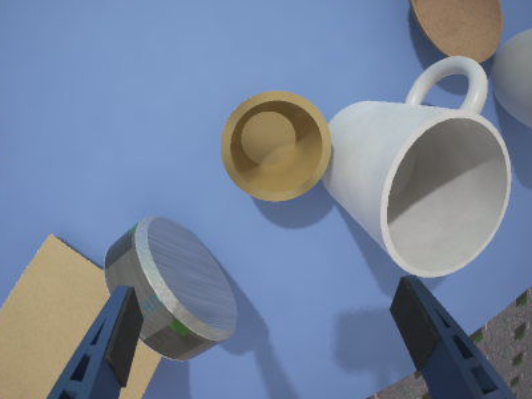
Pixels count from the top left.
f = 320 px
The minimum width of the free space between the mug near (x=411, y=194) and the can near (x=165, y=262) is 9 centimetres.
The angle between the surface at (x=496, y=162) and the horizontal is 90°.
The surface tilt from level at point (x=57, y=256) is 49°.
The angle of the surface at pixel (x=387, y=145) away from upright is 0°.
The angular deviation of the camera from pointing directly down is 19°.
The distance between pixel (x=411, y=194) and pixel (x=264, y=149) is 11 centimetres.
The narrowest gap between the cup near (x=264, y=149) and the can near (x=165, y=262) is 5 centimetres.
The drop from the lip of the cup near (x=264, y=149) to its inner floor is 3 centimetres.
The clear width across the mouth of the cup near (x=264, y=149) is 5 centimetres.
